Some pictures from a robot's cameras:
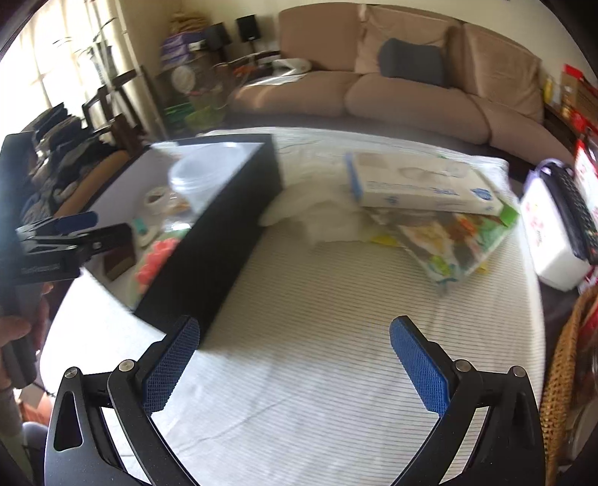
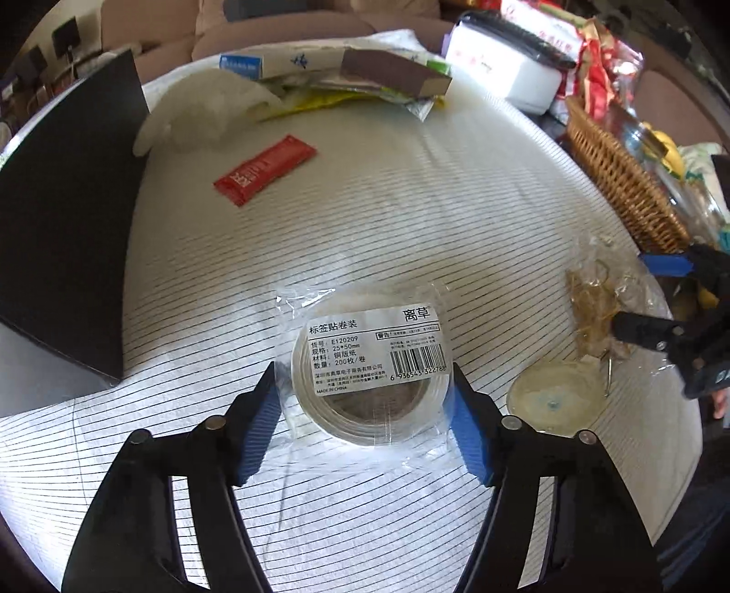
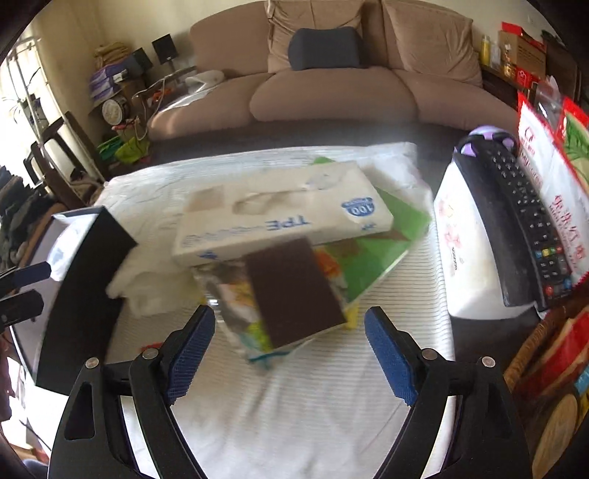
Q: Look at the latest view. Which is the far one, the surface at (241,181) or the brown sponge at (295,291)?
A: The surface at (241,181)
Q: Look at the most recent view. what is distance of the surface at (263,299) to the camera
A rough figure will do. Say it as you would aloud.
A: Twenty centimetres
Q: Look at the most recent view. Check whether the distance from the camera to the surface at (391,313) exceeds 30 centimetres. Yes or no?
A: No
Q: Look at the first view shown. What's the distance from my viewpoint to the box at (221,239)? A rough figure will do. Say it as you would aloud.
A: Twenty-five centimetres
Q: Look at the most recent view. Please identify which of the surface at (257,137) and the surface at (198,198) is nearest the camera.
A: The surface at (198,198)
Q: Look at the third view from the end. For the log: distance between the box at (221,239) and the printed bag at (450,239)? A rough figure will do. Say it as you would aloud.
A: Twenty-nine centimetres
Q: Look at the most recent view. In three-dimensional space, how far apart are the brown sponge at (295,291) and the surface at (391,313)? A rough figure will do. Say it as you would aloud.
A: Eleven centimetres
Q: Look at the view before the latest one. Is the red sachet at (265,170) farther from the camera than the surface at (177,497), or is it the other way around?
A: The red sachet at (265,170)
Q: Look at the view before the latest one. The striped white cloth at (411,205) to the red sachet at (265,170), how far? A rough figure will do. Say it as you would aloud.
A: Eleven centimetres
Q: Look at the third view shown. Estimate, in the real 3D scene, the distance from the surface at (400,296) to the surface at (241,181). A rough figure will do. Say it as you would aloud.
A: Twenty-six centimetres
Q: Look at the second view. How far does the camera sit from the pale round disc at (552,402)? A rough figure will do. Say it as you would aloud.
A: Twelve centimetres
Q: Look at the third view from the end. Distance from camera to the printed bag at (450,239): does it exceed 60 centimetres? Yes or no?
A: No
